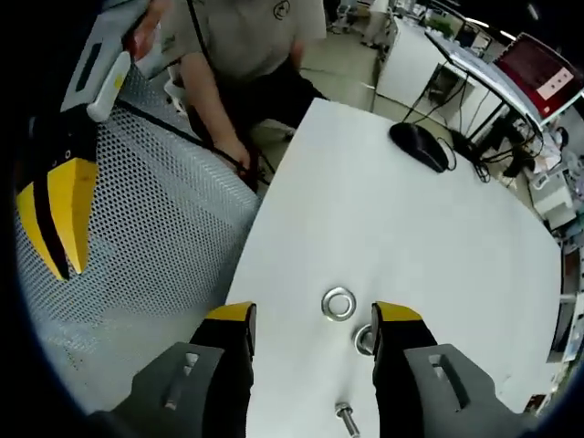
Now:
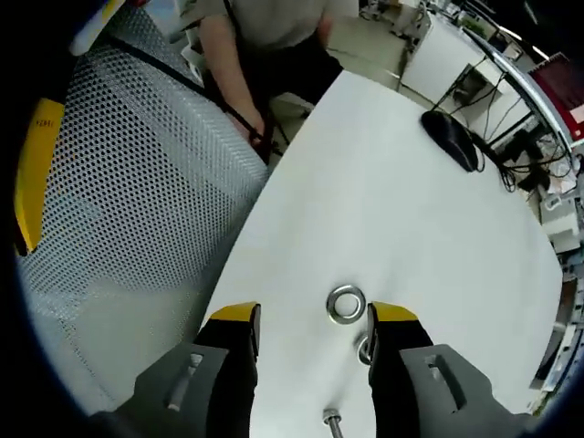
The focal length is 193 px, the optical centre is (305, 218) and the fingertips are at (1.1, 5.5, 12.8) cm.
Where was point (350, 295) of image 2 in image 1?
[342, 296]
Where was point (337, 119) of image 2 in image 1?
[314, 146]
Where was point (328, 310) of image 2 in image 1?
[323, 311]
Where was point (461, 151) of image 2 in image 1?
[429, 156]
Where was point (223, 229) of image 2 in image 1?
[224, 255]
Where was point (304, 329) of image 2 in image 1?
[304, 330]
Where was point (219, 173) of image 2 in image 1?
[216, 207]
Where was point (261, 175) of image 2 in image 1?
[253, 205]
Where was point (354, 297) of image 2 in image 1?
[345, 297]
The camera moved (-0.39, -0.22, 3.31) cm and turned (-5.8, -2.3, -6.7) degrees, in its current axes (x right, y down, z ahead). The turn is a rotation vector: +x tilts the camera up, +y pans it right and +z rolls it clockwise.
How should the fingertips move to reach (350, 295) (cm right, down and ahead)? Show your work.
In image 1: (342, 296)
Lens distortion: small
Without the rotation = (342, 296) rotated by (5.8, 2.3, 6.7) degrees = (341, 279)
Disparity in y = 279 - 295 = -16 px
Pixels from centre = 279 - 218 = 61 px
Depth = (focal length * move down - pixels from centre * move ahead) / disparity = (193 * (-0.22) - 61 * 3.31) / (-16) = (-42.46 - 201.91) / (-16) = -244.37 / (-16) = 15.3 cm
Right of the camera: about 3.8 cm
Down from the camera: about 6.5 cm
From the fingertips = (right, down, depth) - fingertips = (3.8, 6.5, 15.3) - (1.1, 5.5, 12.8) = (2.7, 1.0, 2.5) cm
Is that point where the fingertips would close? no
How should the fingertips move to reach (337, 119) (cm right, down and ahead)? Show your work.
In image 1: (314, 146)
Lens distortion: small
Without the rotation = (314, 146) rotated by (5.8, 2.3, 6.7) degrees = (332, 125)
Disparity in y = 125 - 119 = 6 px, too small to triangulate
Depth: about 20.9 cm
Right of the camera: about 3.8 cm
Down from the camera: about -11.9 cm
From the fingertips = (right, down, depth) - fingertips = (3.8, -11.9, 20.9) - (1.1, 5.5, 12.8) = (2.7, -17.4, 8.1) cm
Is that point where the fingertips would close? no
